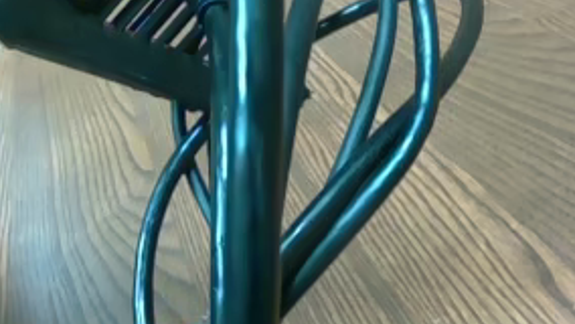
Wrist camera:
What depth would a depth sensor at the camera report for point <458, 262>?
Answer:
13.0 in.
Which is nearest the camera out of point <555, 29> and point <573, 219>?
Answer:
Point <573, 219>.
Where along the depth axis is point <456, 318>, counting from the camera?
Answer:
12.0 in.
